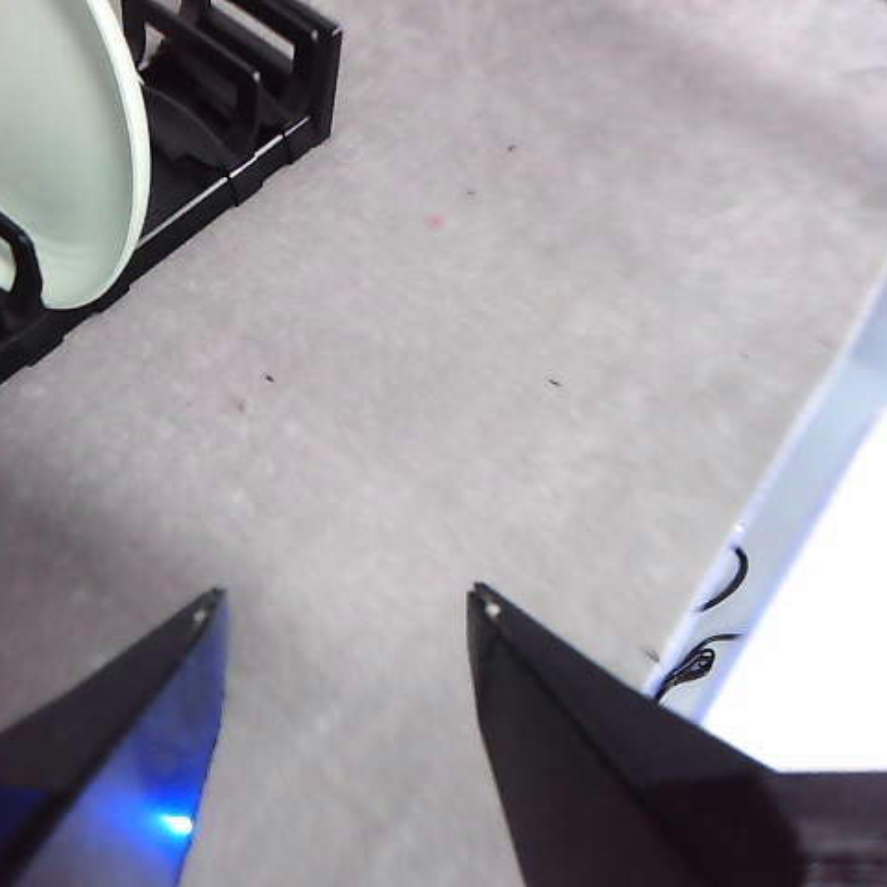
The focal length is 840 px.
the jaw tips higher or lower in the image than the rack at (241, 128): Lower.
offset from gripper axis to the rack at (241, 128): 0.064 m left, 0.072 m up.
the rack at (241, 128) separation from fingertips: 0.437 m.
